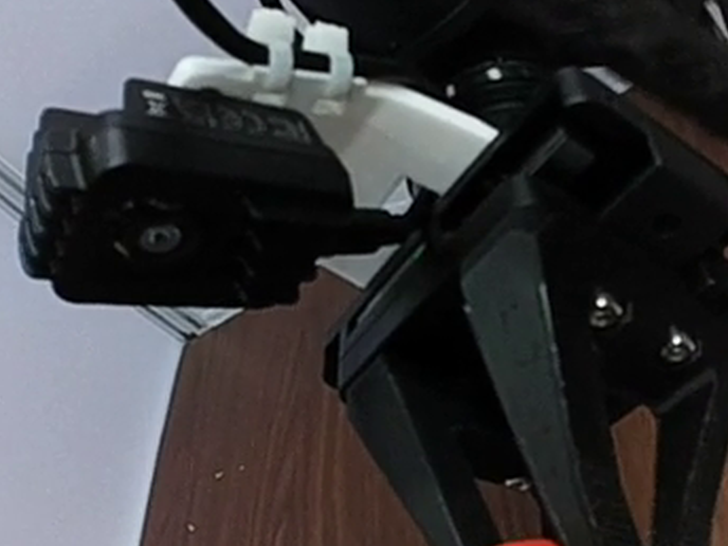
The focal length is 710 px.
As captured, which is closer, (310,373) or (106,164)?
(106,164)

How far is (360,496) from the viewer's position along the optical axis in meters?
0.519

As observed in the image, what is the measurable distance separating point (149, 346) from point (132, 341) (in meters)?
0.027

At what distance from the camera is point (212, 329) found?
2.795ft

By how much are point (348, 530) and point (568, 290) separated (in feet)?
1.434

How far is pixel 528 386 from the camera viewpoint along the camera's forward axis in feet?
0.371

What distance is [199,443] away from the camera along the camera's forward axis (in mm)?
723

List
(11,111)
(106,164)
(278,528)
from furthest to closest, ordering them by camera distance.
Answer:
(11,111) > (278,528) > (106,164)

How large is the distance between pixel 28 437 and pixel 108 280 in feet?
2.232

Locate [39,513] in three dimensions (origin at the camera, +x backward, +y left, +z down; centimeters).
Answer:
(-65.9, 34.0, 24.1)

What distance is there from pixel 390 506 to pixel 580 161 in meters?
0.408

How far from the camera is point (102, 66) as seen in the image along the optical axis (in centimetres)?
68.2

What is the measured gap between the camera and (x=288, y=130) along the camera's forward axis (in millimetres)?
120

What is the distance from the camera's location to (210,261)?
0.121 m

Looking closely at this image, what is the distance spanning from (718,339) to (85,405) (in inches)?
30.01

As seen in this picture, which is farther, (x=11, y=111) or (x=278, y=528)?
(x=11, y=111)

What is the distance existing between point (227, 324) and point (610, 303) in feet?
2.431

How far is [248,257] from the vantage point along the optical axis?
12.2 centimetres

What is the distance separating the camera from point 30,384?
2.382 feet

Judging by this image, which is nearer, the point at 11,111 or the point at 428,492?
the point at 428,492

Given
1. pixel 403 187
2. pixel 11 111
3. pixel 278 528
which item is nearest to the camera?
pixel 403 187

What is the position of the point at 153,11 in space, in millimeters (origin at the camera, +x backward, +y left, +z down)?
(-633, 208, -243)

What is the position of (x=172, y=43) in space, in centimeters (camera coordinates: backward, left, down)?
(-65.6, 19.2, -21.8)
